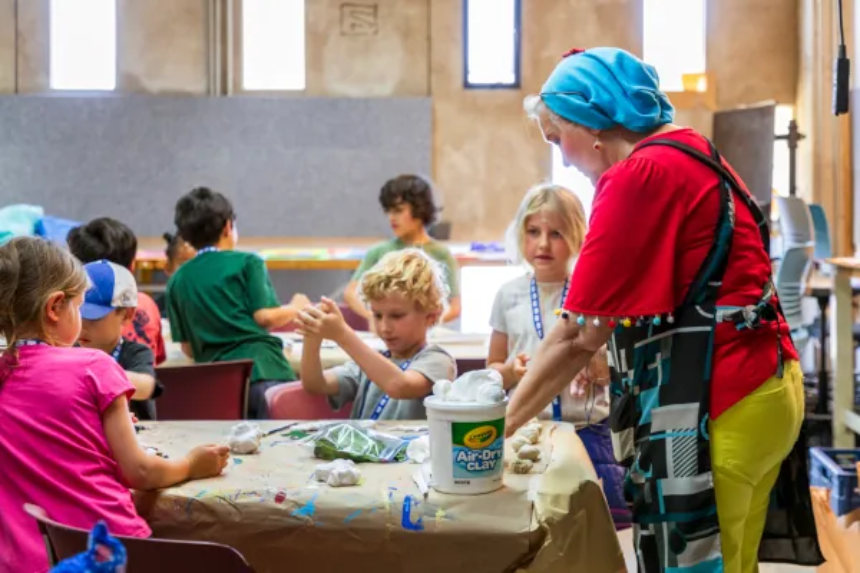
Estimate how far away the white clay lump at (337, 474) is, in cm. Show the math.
Endpoints: (313, 475), (360, 471)
Actual span ≈ 7.9 cm
Span in pixels = √((360 − 313)² + (475 − 471)²) = 47 px
Focal length ≈ 1060 px
Distance = focal length × actual span ÷ span in pixels = 1060 × 7.9 ÷ 47 = 178.2 cm
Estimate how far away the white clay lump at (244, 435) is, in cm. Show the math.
Endpoints: (245, 420), (245, 454)
Actual span ≈ 6.5 cm
Span in pixels = 454 − 420 = 34 px
Distance = focal length × actual span ÷ span in pixels = 1060 × 6.5 ÷ 34 = 202.6 cm
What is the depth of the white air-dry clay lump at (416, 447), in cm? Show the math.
Endpoints: (421, 435), (421, 463)
Actual span ≈ 5.3 cm
Span in pixels = 463 − 435 = 28 px
Distance = focal length × actual span ÷ span in pixels = 1060 × 5.3 ÷ 28 = 200.6 cm
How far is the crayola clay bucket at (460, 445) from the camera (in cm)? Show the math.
Endpoints: (465, 403), (465, 494)
Actual span ≈ 14.7 cm
Span in pixels = 494 − 403 = 91 px
Distance = focal length × actual span ÷ span in pixels = 1060 × 14.7 ÷ 91 = 171.2 cm
